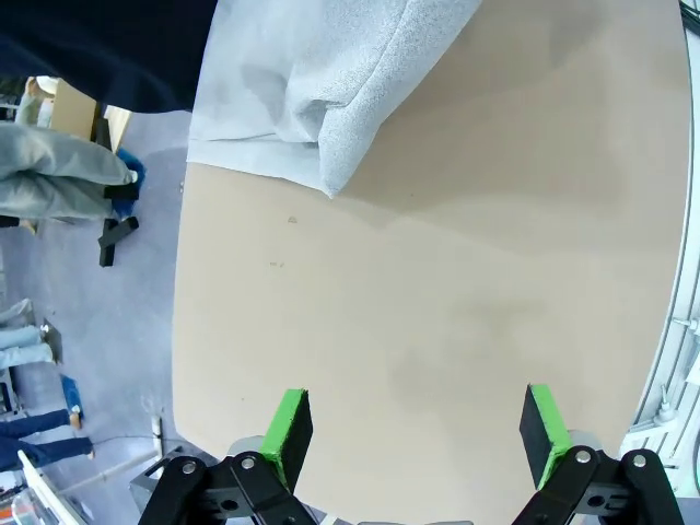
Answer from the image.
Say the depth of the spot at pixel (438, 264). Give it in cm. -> 37.0
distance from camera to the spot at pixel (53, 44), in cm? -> 32.0
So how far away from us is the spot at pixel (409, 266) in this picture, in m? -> 0.382
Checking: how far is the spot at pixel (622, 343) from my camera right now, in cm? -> 29.8
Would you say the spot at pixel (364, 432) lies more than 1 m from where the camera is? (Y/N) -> N
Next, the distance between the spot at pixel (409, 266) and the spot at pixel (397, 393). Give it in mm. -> 134
